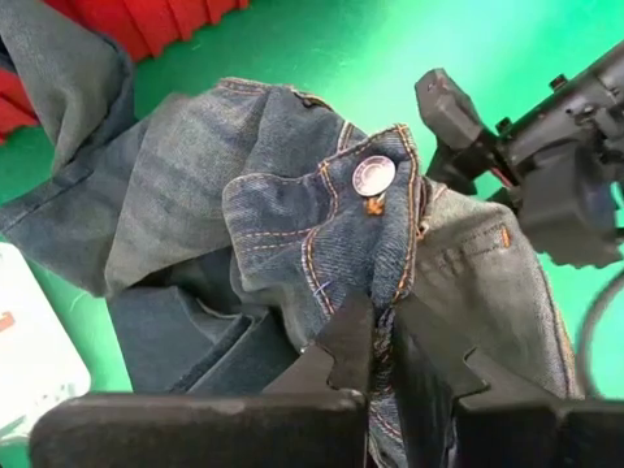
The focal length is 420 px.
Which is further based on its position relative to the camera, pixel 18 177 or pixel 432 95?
pixel 18 177

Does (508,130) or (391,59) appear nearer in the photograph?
(508,130)

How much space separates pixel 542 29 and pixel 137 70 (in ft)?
1.378

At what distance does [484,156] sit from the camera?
26.3 centimetres

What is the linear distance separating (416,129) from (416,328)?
36.3cm

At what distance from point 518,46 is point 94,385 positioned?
1.719 ft

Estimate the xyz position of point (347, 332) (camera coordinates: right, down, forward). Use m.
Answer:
(0.007, 0.018, 0.079)

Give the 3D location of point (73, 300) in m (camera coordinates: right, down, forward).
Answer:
(-0.207, 0.058, 0.371)

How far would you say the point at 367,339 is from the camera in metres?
0.076

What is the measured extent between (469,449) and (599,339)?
1.447 feet

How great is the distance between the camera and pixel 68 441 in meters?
0.037

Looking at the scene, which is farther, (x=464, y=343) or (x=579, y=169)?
(x=579, y=169)

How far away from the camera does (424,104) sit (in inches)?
10.50

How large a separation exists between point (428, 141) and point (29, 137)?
37.0cm

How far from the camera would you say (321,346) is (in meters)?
0.073

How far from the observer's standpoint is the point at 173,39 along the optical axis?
40.6 centimetres

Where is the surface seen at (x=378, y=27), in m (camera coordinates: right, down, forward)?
(0.069, -0.211, 0.429)

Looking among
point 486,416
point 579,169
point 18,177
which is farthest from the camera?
point 18,177

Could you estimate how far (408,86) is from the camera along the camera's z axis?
0.422 meters

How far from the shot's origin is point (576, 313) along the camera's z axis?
39.8 centimetres

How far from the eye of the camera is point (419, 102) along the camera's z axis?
0.889 feet

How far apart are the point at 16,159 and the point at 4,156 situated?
0.010m

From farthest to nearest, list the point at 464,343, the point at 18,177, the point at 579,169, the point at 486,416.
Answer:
the point at 18,177
the point at 579,169
the point at 464,343
the point at 486,416
